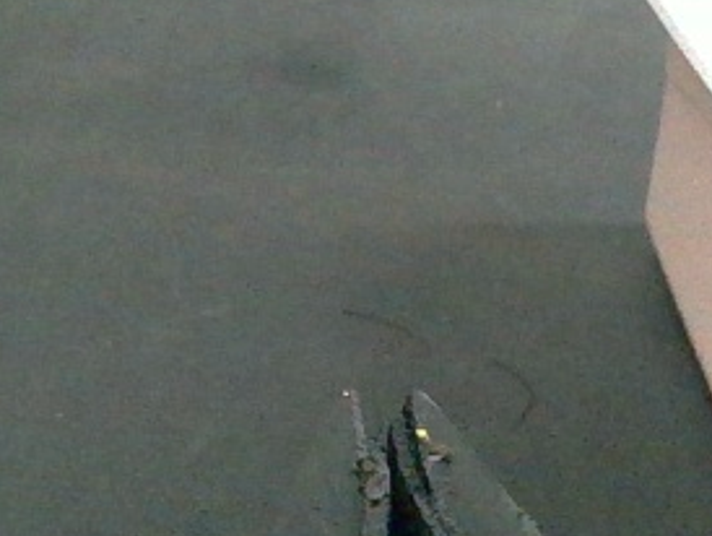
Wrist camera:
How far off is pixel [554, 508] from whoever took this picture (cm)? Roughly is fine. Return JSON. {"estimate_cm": 39}
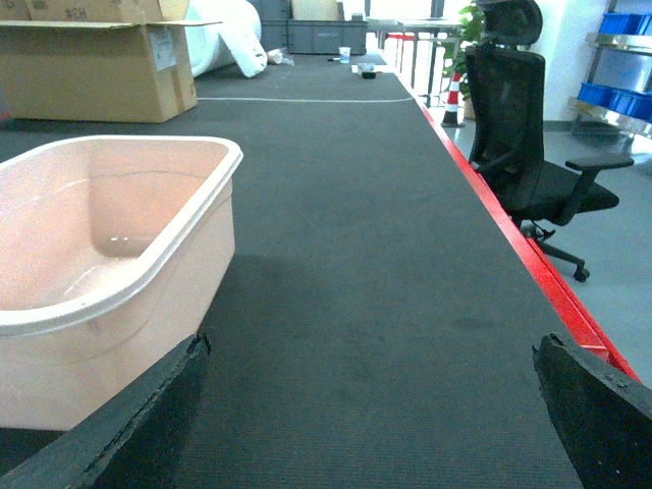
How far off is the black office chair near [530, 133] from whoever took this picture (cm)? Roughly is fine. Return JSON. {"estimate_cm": 148}
